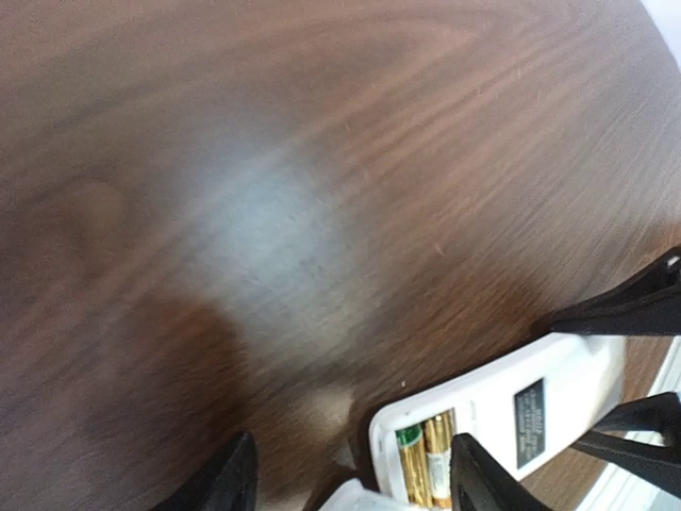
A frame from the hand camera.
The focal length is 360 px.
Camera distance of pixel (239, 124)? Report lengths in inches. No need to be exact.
4 in

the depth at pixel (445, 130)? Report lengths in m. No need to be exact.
0.14 m

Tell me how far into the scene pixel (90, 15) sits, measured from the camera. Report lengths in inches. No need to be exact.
4 in

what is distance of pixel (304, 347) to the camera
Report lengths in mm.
112 mm

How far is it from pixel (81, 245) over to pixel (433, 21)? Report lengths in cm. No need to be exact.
18 cm

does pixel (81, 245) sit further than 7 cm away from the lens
Yes

